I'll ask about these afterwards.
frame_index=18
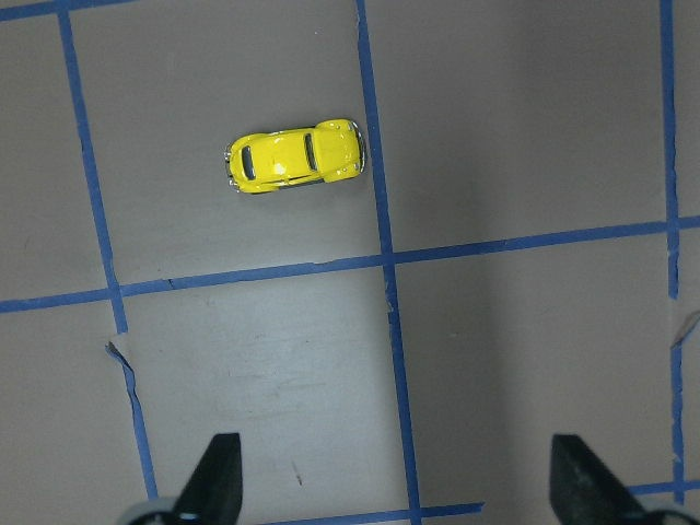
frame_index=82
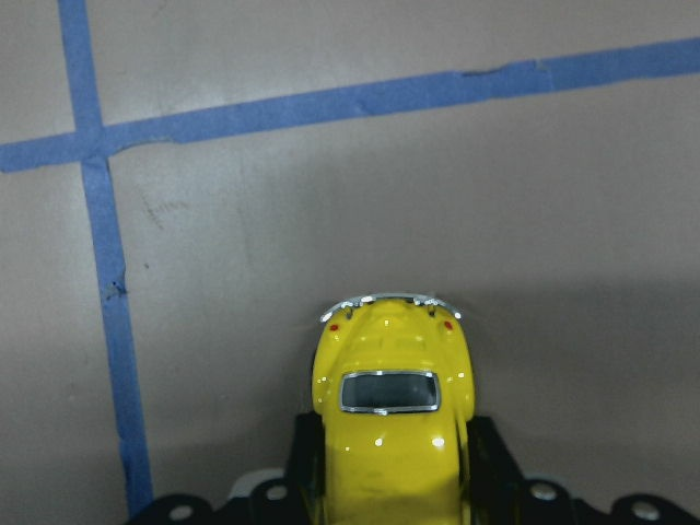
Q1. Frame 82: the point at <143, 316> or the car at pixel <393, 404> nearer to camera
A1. car at pixel <393, 404>

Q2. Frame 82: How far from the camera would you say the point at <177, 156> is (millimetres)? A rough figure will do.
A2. 167

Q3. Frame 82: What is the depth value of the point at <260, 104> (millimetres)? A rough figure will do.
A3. 162

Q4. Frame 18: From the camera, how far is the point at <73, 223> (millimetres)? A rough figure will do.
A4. 439

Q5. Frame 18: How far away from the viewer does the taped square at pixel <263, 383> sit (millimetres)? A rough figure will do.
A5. 457

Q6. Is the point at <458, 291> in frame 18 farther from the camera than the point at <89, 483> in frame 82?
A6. yes

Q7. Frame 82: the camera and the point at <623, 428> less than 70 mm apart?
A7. no

